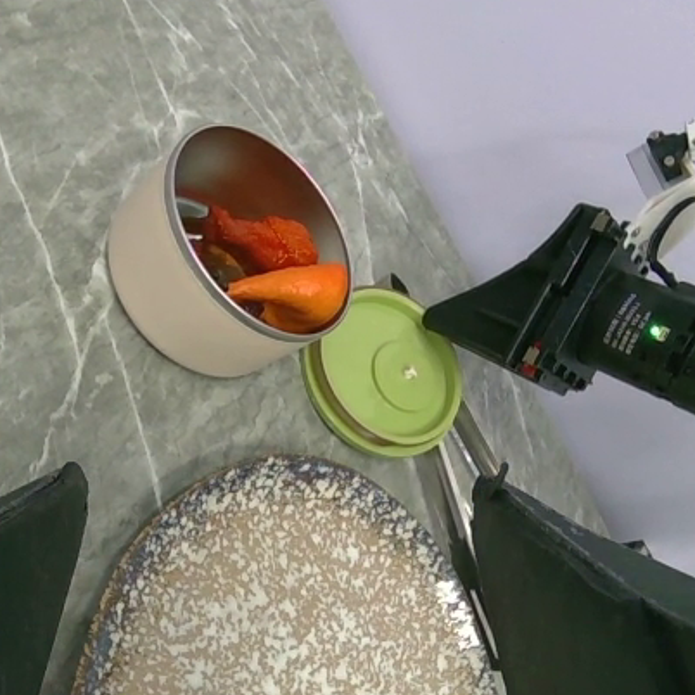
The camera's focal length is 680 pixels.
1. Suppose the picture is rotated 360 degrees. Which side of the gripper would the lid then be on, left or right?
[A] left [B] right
[B]
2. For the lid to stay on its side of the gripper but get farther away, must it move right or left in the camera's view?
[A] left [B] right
[B]
